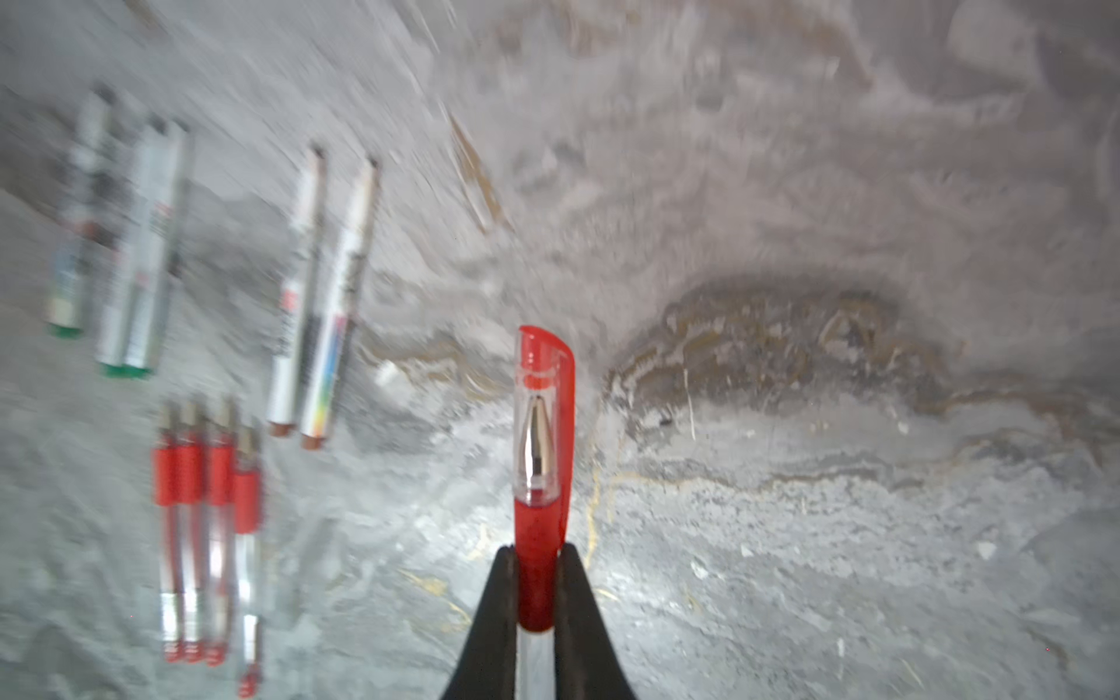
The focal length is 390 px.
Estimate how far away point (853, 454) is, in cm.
14.7
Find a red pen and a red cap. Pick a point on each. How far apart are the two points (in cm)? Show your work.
Red pen: at (165, 443), depth ≈ 22.8 cm
Red cap: at (247, 479), depth ≈ 21.2 cm
Offset across the image ≈ 6.2 cm
Depth offset = 22.8 - 21.2 = 1.6 cm
Total distance = sqrt(offset across the image^2 + depth offset^2) = sqrt(6.2^2 + 1.6^2) = 6.4 cm
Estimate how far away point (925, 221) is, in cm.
14.0
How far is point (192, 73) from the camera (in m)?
0.217
